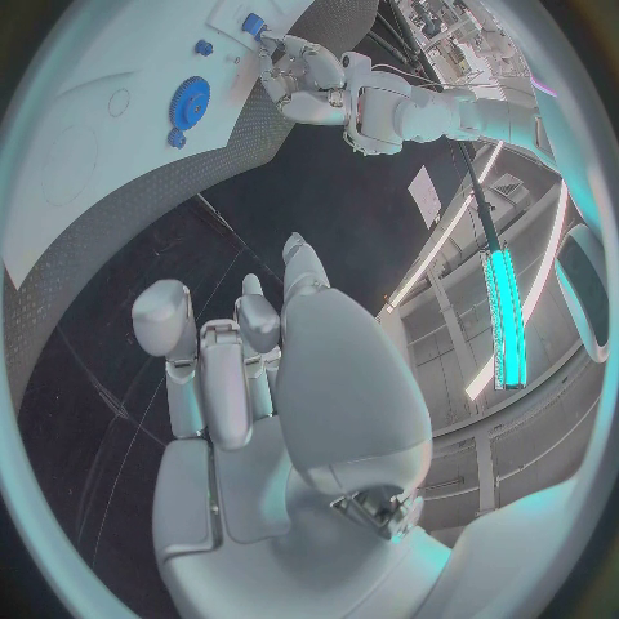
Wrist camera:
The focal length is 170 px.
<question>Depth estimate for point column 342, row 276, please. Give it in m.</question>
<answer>1.123 m</answer>
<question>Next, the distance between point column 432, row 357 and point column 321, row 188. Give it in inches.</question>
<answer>107.6 in</answer>
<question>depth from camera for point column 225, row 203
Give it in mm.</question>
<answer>868 mm</answer>
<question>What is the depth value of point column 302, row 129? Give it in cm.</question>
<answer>75.4 cm</answer>
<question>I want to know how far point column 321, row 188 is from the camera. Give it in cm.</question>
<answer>90.5 cm</answer>
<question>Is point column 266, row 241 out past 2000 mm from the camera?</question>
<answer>no</answer>
